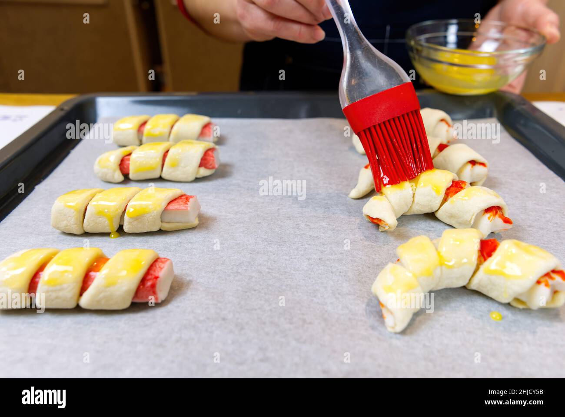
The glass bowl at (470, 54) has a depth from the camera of 44.4 centimetres.
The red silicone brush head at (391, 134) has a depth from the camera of 34.7 centimetres.
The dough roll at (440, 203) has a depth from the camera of 35.1 centimetres.
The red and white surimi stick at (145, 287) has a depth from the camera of 29.9 centimetres.
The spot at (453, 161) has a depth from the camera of 38.0 centimetres.
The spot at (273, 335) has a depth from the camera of 28.6 centimetres.
